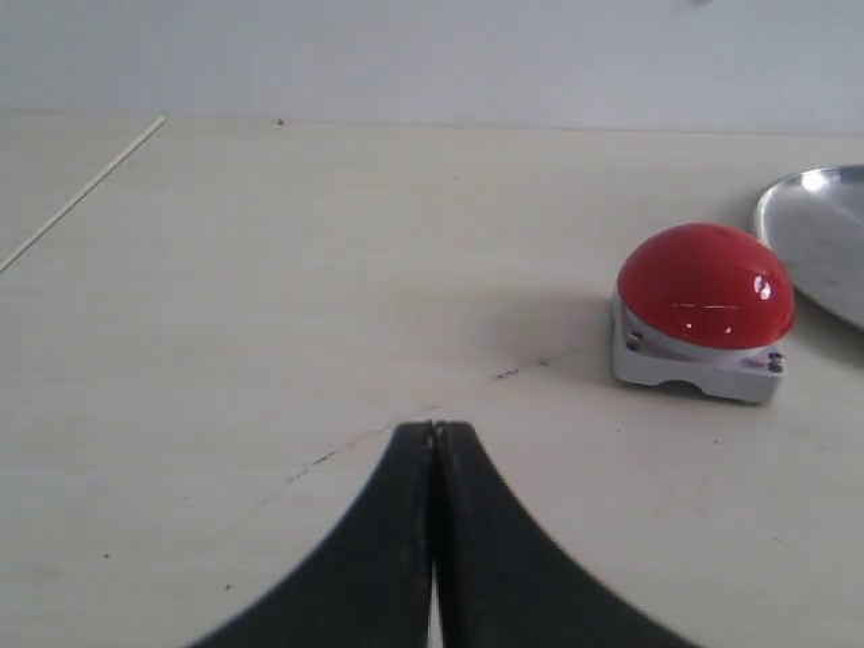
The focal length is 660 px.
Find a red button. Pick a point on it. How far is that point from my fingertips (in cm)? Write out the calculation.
Where the fingertips would meet: pixel (438, 471), depth ~ 12.0 cm
Red button: pixel (705, 286), depth ~ 34.1 cm
Forward = object depth - fingertip depth = 34.1 - 12.0 = 22.1 cm
Right of the fingertips ~ 13.9 cm
Down from the fingertips ~ -3.6 cm
Distance = sqrt(forward**2 + right**2 + down**2) = sqrt(22.1**2 + 13.9**2 + (-3.6)**2) = 26.4 cm
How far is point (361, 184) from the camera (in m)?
0.57
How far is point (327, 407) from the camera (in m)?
0.36
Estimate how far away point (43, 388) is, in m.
0.38
